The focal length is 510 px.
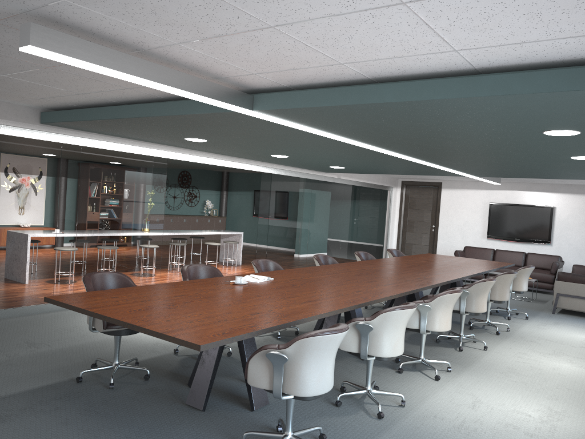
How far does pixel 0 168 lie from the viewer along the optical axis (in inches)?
201

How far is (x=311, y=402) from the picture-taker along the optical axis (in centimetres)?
358

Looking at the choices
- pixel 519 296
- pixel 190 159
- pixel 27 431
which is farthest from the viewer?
pixel 519 296

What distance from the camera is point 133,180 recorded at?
21.0 feet

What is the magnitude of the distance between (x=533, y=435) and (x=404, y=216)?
9641mm

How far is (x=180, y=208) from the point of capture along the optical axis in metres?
14.8

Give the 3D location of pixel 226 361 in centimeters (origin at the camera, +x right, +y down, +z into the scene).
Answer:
(-57, 122, 435)

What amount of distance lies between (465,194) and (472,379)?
8.13m

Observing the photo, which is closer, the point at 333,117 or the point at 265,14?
the point at 265,14

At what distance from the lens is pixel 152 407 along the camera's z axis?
331cm

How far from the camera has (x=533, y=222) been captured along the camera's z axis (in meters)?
10.9

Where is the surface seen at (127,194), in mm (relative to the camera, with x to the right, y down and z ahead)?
(-2068, -312, 6356)

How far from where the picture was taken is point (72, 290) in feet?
19.2

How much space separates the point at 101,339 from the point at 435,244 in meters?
9.15

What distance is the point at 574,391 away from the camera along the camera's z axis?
4.23 meters

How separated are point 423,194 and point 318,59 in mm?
10163

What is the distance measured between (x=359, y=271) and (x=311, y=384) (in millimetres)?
2980

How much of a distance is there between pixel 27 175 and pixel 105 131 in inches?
36.2

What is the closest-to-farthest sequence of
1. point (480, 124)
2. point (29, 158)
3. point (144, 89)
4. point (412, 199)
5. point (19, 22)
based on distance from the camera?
point (19, 22), point (480, 124), point (144, 89), point (29, 158), point (412, 199)

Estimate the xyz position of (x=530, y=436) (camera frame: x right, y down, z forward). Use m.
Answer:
(1.54, 1.40, 3.28)

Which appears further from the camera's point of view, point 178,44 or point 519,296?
point 519,296

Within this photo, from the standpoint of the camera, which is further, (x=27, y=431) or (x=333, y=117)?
(x=333, y=117)

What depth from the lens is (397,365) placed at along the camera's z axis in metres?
4.58
